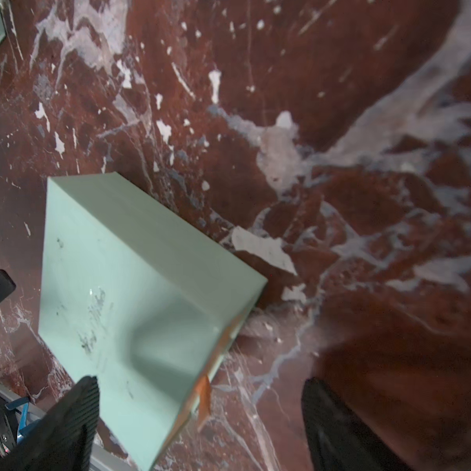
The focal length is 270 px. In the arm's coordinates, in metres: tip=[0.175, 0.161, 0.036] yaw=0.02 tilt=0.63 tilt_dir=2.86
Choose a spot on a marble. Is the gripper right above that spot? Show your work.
Marble: pixel (377, 148)
Going straight down, the gripper lands at: (199, 388)
Gap right in the picture ≈ 0.041 m
Gap up in the picture ≈ 0.077 m
Picture right, in the arm's axes = (cos(yaw), sin(yaw)) = (cos(0.02), sin(0.02)) = (1.000, 0.020)
Picture up, in the arm's axes = (-sin(yaw), cos(yaw)) = (-0.020, 1.000)
Move = gap right × picture right + gap up × picture up = 0.041 × (1.000, 0.020) + 0.077 × (-0.020, 1.000) = (0.039, 0.078) m
Target = tip + move = (0.175, 0.161) + (0.039, 0.078) = (0.214, 0.239) m
Length of the move = √(0.039² + 0.078²) = 0.087 m
Lined up (within 0.02 m)? 0.087 ≥ 0.02, so no
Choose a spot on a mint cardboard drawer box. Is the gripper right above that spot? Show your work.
Mint cardboard drawer box: pixel (149, 296)
Going straight down, the gripper lands at: (199, 388)
Gap right in the picture ≈ -0.015 m
Gap up in the picture ≈ 0.032 m
Picture right, in the arm's axes = (cos(yaw), sin(yaw)) = (cos(0.02), sin(0.02)) = (1.000, 0.020)
Picture up, in the arm's axes = (-sin(yaw), cos(yaw)) = (-0.020, 1.000)
Move = gap right × picture right + gap up × picture up = -0.015 × (1.000, 0.020) + 0.032 × (-0.020, 1.000) = (-0.016, 0.032) m
Target = tip + move = (0.175, 0.161) + (-0.016, 0.032) = (0.159, 0.193) m
Length of the move = √((-0.016)² + 0.032²) = 0.036 m
Lined up (within 0.02 m)? 0.036 ≥ 0.02, so no
